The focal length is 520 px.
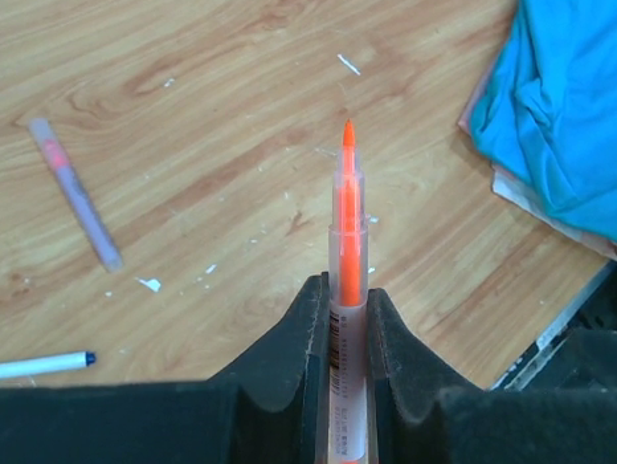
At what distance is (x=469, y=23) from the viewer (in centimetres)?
51.1

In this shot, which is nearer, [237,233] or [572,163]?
[237,233]

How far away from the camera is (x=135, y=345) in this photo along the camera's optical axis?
36.1 centimetres

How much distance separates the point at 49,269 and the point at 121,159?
0.300ft

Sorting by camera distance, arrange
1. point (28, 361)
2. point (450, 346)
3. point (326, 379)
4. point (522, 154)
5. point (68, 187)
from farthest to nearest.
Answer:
point (522, 154)
point (450, 346)
point (68, 187)
point (28, 361)
point (326, 379)

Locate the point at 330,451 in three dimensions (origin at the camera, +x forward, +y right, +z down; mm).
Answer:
(144, 6, 61)

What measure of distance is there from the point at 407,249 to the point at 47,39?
1.056 ft

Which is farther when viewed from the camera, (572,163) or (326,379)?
(572,163)

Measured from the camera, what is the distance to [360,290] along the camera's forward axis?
0.130m

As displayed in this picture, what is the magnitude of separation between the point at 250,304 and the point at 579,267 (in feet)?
1.016

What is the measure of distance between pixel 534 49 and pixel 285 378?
1.607 ft

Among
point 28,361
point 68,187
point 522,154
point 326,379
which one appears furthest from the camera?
point 522,154

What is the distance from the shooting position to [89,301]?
1.186 ft

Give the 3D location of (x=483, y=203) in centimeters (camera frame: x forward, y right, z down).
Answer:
(46.0, 16.0, -2.6)

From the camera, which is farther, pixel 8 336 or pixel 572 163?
pixel 572 163

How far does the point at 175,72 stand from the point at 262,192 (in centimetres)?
11.9

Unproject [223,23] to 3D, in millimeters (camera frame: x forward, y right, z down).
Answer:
(441, -71, -176)

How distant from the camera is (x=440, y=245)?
0.438 m

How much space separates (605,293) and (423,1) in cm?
33.3

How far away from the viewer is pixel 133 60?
41.3 cm

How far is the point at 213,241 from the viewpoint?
0.392 m

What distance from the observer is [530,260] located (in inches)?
17.98

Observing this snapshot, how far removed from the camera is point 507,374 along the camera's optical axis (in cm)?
42.3
